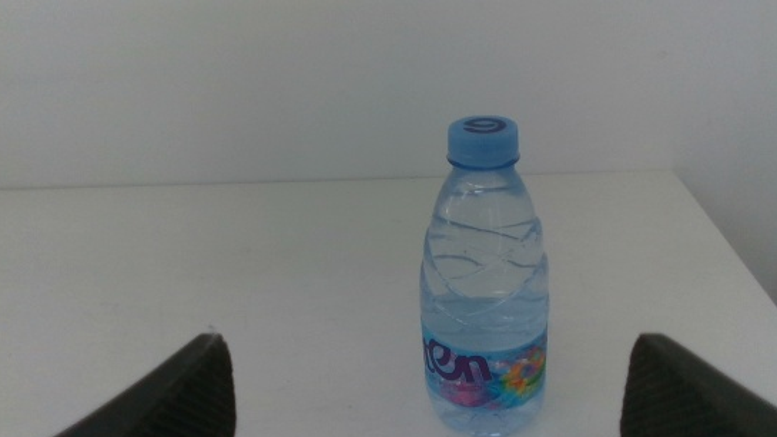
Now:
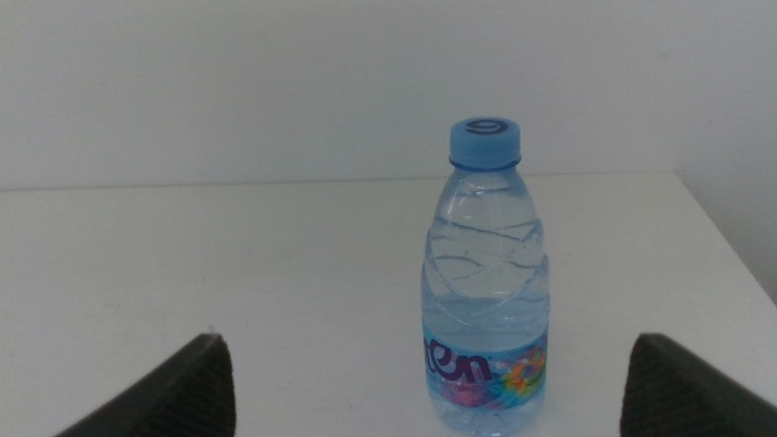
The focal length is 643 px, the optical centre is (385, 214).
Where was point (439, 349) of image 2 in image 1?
[438, 349]
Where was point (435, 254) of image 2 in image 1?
[434, 253]
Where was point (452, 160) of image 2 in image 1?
[450, 158]
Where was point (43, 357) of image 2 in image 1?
[40, 358]
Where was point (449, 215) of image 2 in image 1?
[448, 214]
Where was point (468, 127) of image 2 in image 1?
[466, 126]
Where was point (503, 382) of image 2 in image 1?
[503, 382]
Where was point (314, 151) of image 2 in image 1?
[312, 150]
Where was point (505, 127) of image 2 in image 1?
[503, 125]
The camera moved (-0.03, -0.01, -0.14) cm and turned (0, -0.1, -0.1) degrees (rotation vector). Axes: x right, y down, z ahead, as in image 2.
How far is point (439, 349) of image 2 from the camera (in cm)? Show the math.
Match in image 1: (438, 349)
Lens distortion: small
Without the rotation = (438, 349) rotated by (0, 0.1, 0.1) degrees = (439, 349)
Disparity in x = 439 - 439 = 0 px, too small to triangulate
Depth: about 31.8 cm
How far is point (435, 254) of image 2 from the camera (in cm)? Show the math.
Match in image 1: (434, 253)
Lens distortion: small
Without the rotation = (434, 253) rotated by (0, 0.1, 0.1) degrees = (435, 253)
Disparity in y = 253 - 254 = -1 px, too small to triangulate
Depth: about 30.6 cm
